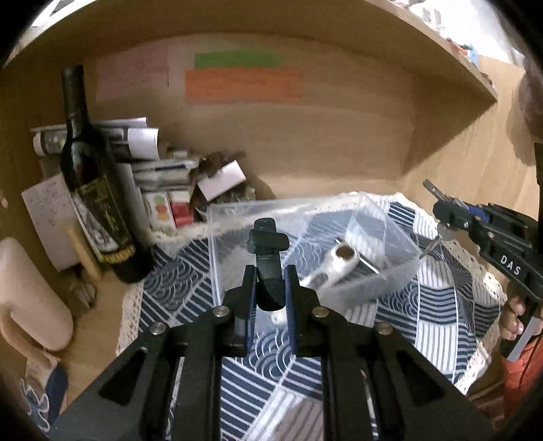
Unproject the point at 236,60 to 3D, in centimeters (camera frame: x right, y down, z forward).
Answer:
(-5.8, -26.1, 26.8)

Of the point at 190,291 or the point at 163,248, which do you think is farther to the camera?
the point at 163,248

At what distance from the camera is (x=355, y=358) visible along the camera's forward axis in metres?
0.051

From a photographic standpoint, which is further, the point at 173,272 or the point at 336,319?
the point at 173,272

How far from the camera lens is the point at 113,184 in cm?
18.4

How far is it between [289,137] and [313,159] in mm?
74

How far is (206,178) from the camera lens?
310 millimetres

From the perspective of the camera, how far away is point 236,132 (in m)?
0.347

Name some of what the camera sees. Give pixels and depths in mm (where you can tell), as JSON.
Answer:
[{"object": "dark wine bottle", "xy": [92, 190]}, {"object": "blue-and-white patterned cloth", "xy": [424, 305], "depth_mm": 233}, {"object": "clear plastic box", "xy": [238, 221]}, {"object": "wooden back wall", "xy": [305, 136], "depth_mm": 381}]

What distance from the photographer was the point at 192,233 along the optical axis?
0.304m

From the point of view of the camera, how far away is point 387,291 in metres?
0.243

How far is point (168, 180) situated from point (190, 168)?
3.4 cm

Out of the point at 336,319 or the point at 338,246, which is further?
the point at 338,246

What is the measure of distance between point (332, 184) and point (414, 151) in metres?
0.253

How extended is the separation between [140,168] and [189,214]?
0.351ft

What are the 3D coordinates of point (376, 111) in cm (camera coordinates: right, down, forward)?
(22.8, -23.4, 37.0)

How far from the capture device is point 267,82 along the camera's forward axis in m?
0.304

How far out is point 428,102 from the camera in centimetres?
33.7
